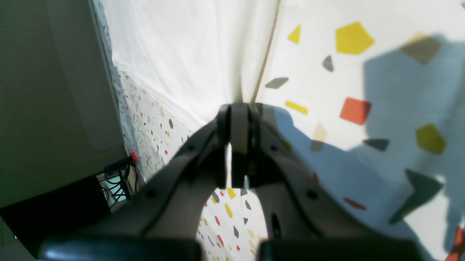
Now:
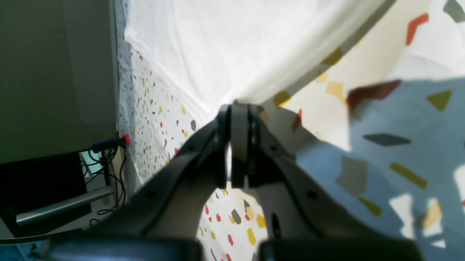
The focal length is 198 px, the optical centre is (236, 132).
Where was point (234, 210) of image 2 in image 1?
hidden
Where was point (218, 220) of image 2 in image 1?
hidden
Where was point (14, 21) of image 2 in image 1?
out of view
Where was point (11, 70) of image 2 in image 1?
out of view
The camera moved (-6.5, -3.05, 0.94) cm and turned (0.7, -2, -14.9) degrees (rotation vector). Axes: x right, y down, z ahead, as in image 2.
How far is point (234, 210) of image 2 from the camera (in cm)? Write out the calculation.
In image 1: hidden, so can't triangulate
Depth by eye ~ 19.2 cm
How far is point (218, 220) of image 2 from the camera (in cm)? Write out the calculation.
In image 1: hidden, so can't triangulate
Depth by eye ~ 21.9 cm
